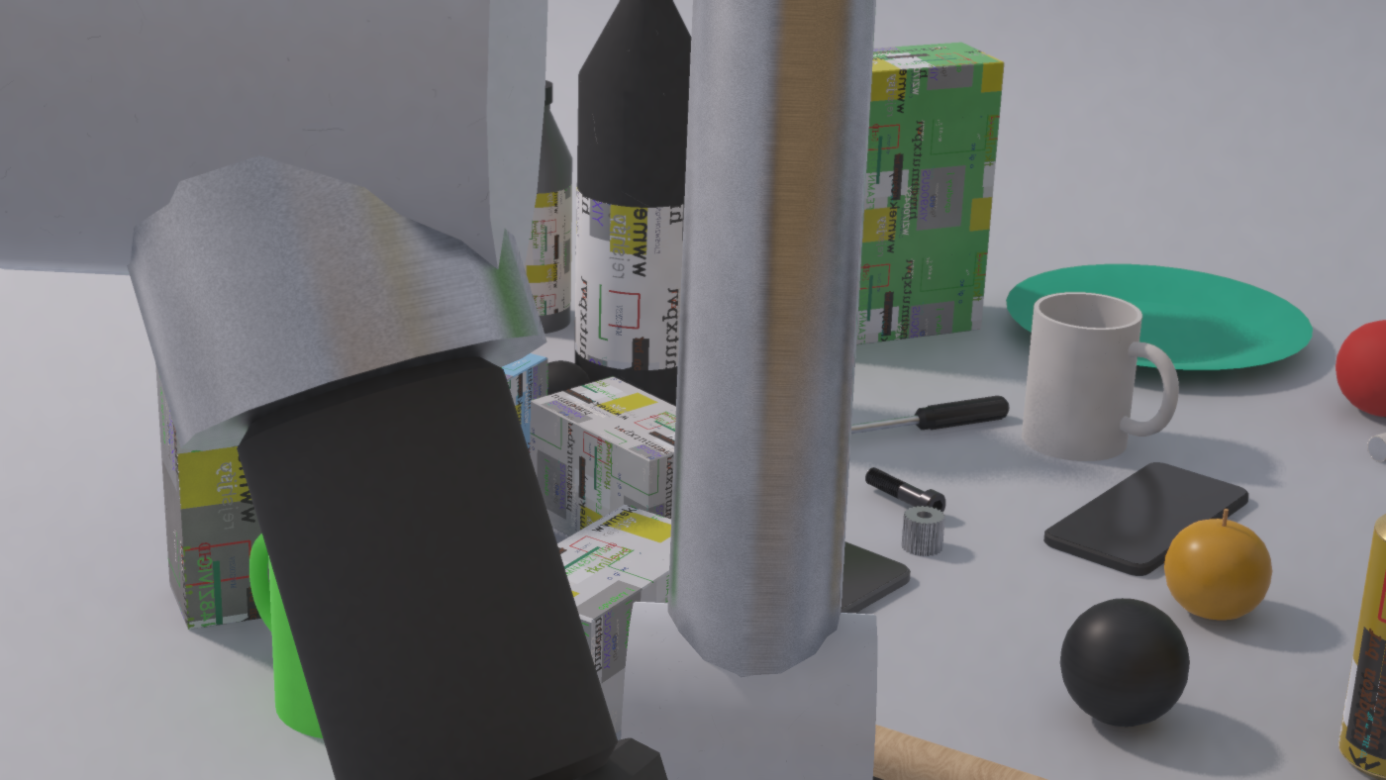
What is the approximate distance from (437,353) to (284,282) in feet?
0.09

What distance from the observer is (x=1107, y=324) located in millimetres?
1518

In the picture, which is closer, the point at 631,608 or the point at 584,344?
the point at 631,608

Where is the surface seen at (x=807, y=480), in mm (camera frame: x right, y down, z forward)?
(44, 35, 859)

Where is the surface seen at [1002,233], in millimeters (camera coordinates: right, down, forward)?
(269, -136, 1937)

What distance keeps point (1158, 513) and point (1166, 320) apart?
37.0 centimetres

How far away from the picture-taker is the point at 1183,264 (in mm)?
1874

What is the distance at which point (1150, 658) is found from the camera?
3.726 feet

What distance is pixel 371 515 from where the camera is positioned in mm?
388

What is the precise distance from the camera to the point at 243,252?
1.258ft

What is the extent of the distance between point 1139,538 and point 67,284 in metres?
0.87

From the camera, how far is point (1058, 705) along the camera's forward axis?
46.88 inches

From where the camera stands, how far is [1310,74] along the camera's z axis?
2.50 m

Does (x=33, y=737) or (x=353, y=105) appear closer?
(x=353, y=105)

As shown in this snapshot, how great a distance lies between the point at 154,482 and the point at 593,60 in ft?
1.28

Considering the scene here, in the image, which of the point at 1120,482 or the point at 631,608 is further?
the point at 1120,482

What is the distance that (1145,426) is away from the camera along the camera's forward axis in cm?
147.7
